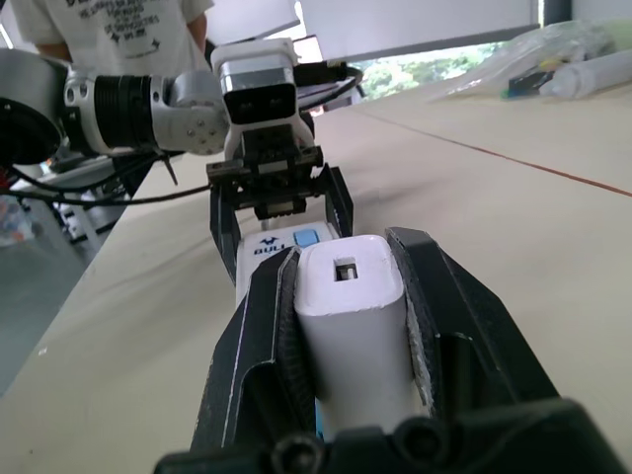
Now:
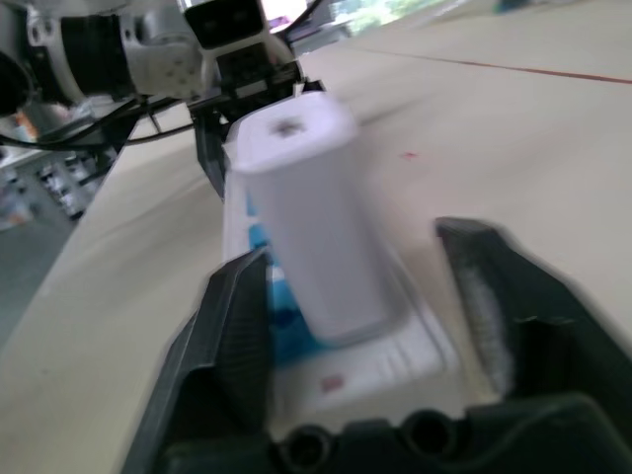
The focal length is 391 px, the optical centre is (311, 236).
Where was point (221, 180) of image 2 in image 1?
[233, 256]
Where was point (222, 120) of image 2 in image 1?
[239, 189]
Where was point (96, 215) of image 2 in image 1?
[102, 266]
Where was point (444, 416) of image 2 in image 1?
on the gripper
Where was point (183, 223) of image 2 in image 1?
[188, 288]
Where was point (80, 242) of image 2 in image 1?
[83, 294]
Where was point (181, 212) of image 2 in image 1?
[187, 275]
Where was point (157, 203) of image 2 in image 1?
[164, 261]
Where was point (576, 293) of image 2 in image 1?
on the gripper
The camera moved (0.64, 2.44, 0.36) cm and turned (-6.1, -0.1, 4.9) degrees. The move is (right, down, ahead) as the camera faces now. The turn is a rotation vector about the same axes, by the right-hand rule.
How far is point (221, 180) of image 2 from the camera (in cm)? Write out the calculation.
Match in image 1: (233, 256)
Lens distortion: small
Corrected for the turn = (233, 256) rotated by (6.1, 0.1, -4.9) degrees = (234, 221)
Disparity in y = 221 - 180 = 41 px
Pixels from centre = 221 - 236 = -15 px
Depth = (focal length * move down - pixels from centre * move ahead) / disparity = (391 * 2.44 - (-15) * 0.36) / 41 = (954.04 - (-5.4)) / 41 = 959.44 / 41 = 23.4 cm
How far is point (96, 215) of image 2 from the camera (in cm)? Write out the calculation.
Match in image 1: (102, 266)
Lens distortion: small
Corrected for the turn = (102, 266) rotated by (6.1, 0.1, -4.9) degrees = (105, 242)
Disparity in y = 242 - 215 = 27 px
Pixels from centre = 242 - 236 = 6 px
Depth = (focal length * move down - pixels from centre * move ahead) / disparity = (391 * 2.44 - 6 * 0.36) / 27 = (954.04 - 2.16) / 27 = 951.88 / 27 = 35.3 cm
